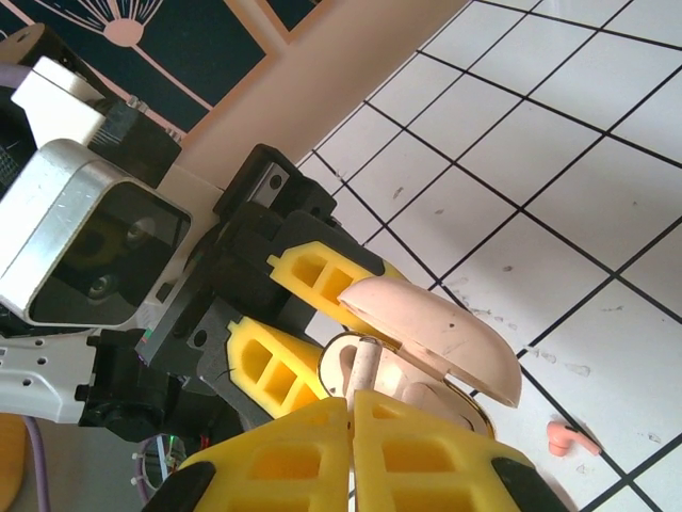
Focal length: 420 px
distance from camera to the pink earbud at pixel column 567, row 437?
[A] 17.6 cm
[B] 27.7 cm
B
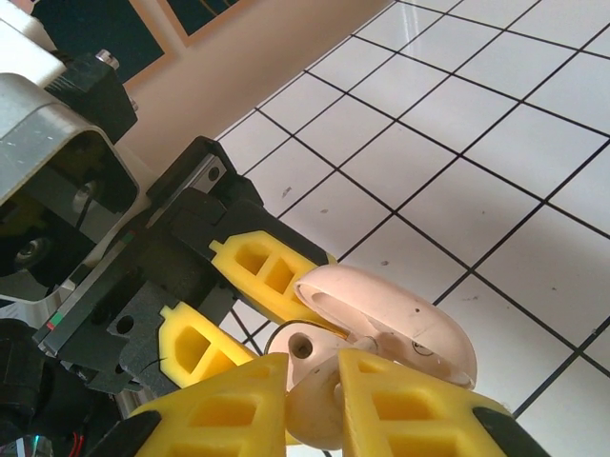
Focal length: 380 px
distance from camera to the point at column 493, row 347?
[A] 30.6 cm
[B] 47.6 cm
A
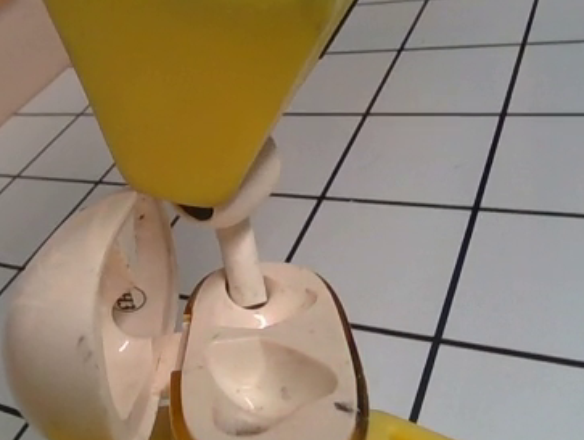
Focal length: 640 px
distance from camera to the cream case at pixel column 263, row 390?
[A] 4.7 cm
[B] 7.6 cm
B
